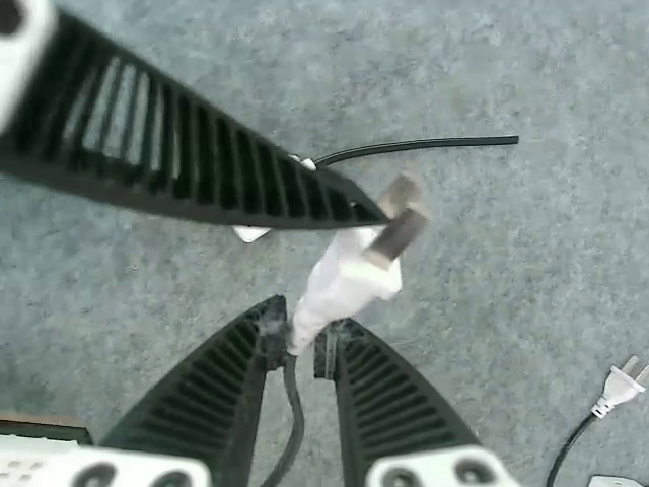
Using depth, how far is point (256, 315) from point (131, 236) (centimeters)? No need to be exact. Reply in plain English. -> The distance is about 16 cm.
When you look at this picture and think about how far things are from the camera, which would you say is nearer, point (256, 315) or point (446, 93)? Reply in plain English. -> Point (256, 315) is the nearer one.
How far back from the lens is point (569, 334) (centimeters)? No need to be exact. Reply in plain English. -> Depth: 33 cm.
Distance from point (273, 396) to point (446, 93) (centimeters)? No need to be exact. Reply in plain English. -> About 21 cm.
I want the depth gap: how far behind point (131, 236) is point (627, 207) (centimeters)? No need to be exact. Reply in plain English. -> 7 cm behind.
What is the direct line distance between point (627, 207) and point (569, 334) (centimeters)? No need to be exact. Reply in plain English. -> I get 10 cm.
